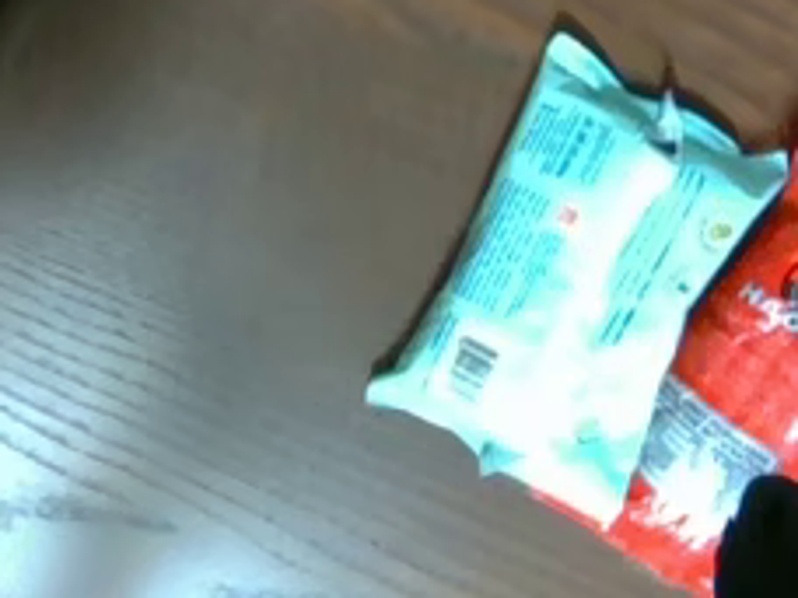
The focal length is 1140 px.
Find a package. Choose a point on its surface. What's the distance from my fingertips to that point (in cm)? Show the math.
Where the fingertips would meet: at (256, 539), depth ≈ 9.5 cm
Package: at (628, 194), depth ≈ 34.5 cm
Ahead = object depth − fingertip depth = 34.5 − 9.5 = 25.0 cm
Right of the fingertips ≈ 11.0 cm
Down from the fingertips ≈ -1.7 cm
Distance = √(ahead² + right² + down²) = √(25.0² + 11.0² + (-1.7)²) = 27.4 cm
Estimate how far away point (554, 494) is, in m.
0.359
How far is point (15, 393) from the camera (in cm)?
38.3
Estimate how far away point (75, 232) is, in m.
0.377
